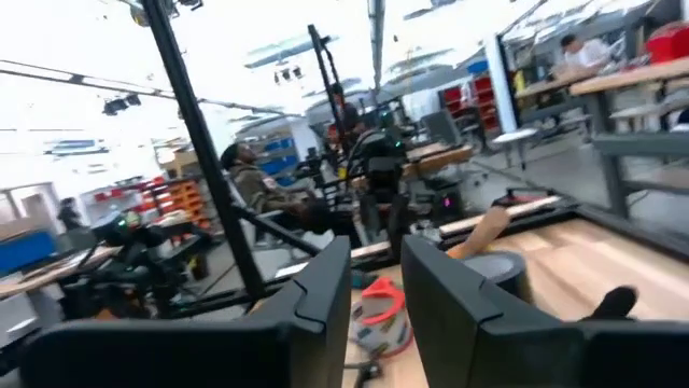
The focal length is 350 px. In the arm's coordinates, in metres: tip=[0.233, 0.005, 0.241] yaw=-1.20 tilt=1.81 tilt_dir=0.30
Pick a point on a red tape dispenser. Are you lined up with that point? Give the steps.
Red tape dispenser: pixel (379, 322)
Spot straight below the gripper: below the picture
Error right in the picture ≈ -0.020 m
Error up in the picture ≈ 0.336 m
Picture right, in the arm's axes = (cos(yaw), sin(yaw)) = (cos(-1.20), sin(-1.20)) = (0.362, -0.932)
Picture up, in the arm's axes = (-sin(yaw), cos(yaw)) = (0.932, 0.362)
Move = error right * picture right + error up * picture up = -0.020 * (0.362, -0.932) + 0.336 * (0.932, 0.362) = (0.306, 0.140) m
Goal = tip + move = (0.233, 0.005) + (0.306, 0.140) = (0.539, 0.145) m
Length of the move = sqrt(0.306^2 + 0.140^2) = 0.337 m
Lined up (within 0.02 m)? 0.337 >= 0.02, so no
